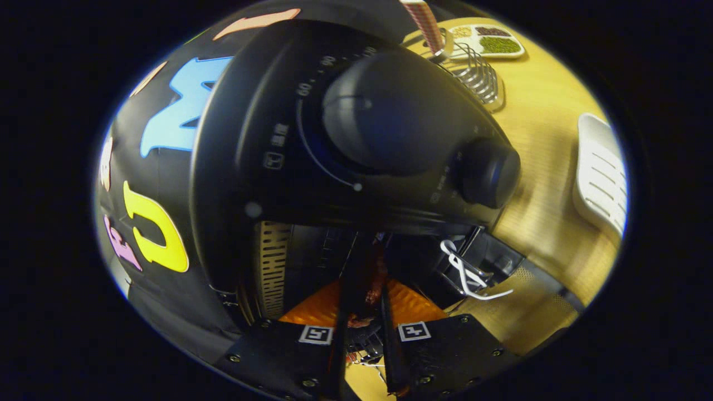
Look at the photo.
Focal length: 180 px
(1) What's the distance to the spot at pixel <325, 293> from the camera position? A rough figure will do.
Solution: About 0.09m.
